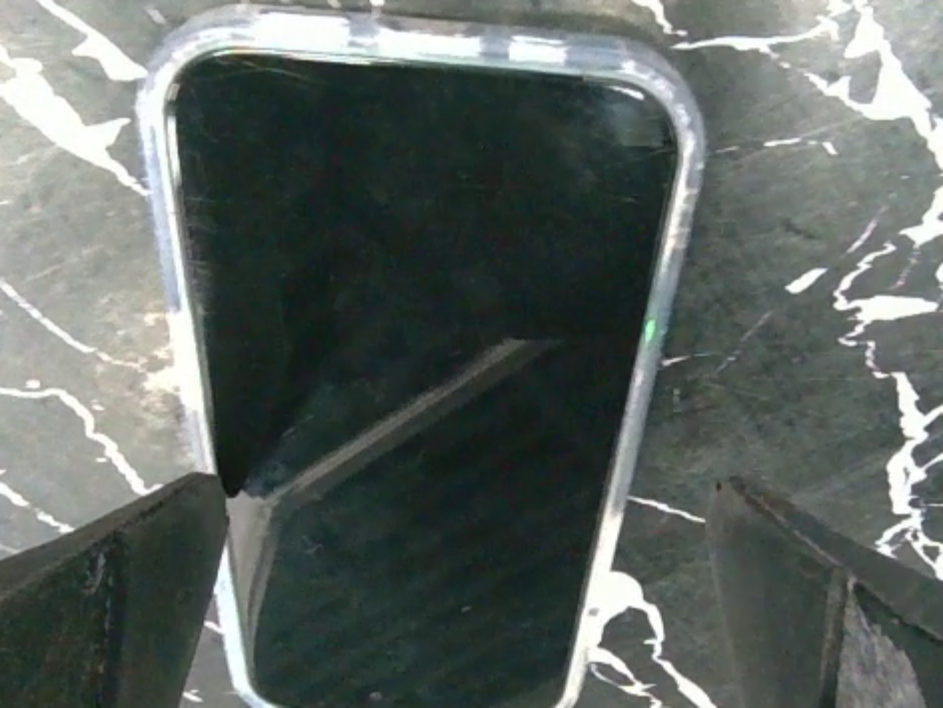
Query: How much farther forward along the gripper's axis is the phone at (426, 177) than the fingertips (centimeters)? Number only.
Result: 2.1
